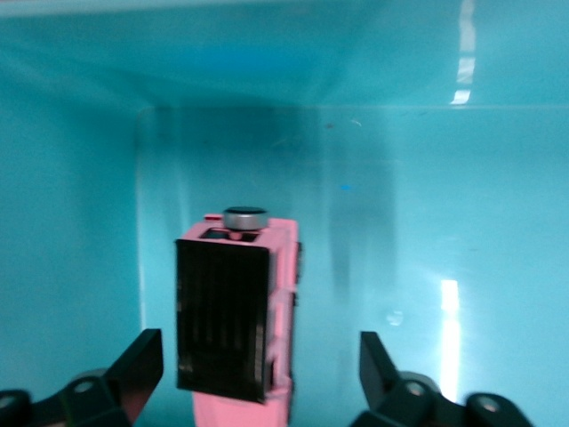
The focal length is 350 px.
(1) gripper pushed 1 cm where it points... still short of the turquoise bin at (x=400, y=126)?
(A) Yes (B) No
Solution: A
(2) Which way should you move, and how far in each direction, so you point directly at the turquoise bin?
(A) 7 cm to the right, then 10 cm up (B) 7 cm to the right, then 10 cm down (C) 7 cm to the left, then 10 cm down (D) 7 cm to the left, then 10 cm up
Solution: A
